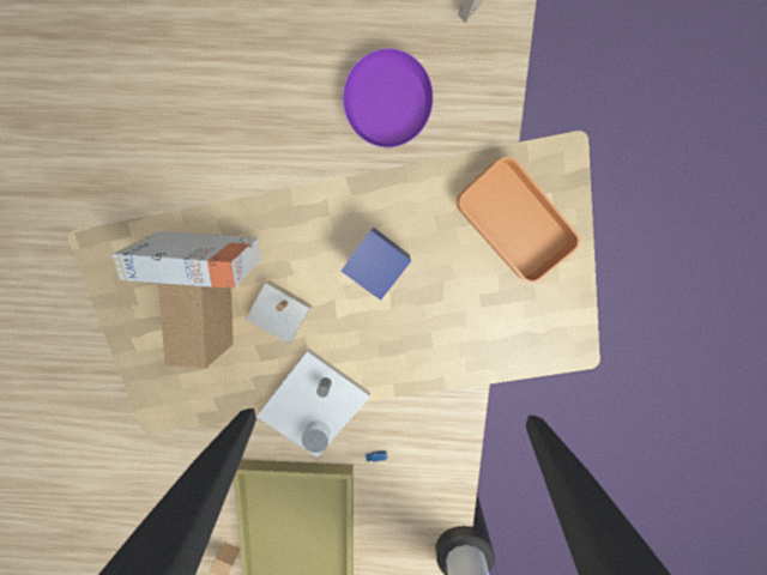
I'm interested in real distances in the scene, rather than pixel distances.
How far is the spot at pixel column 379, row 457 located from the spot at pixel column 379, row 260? 303 millimetres.
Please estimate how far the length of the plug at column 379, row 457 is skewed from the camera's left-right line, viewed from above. 10 degrees.
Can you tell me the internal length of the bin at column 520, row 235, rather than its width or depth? 136 millimetres.
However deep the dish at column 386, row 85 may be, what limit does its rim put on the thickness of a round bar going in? 98 millimetres.
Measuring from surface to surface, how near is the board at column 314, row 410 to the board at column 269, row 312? 26 millimetres.
